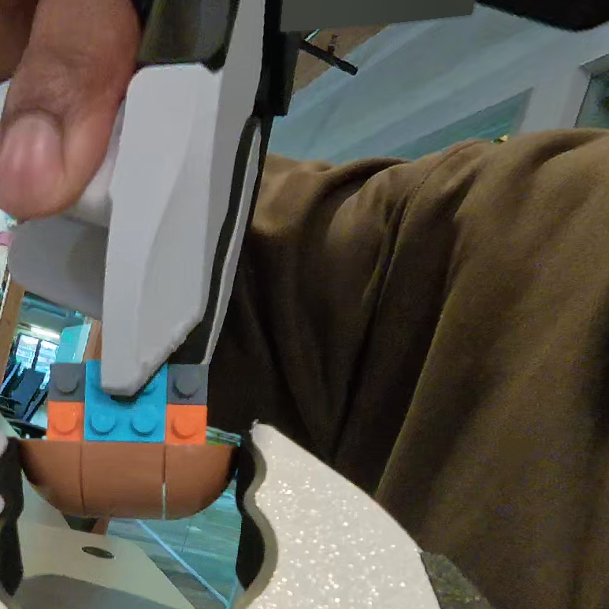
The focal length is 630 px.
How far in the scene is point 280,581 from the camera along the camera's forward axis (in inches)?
3.25

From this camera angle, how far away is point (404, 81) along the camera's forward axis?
11.562 feet

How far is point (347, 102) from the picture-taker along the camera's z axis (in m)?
3.890

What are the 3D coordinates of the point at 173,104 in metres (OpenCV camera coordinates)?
(-0.024, -0.032, 0.119)

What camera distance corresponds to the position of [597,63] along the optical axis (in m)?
2.631

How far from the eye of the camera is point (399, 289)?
0.355 m

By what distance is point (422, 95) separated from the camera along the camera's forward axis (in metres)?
3.350

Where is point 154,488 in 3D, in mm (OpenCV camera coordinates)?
(-28, 35, 115)

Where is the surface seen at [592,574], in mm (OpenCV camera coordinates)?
(108, 107, 263)

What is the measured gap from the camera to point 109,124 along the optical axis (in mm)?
121

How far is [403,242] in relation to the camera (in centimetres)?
35.3

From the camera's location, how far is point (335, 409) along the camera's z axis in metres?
0.369
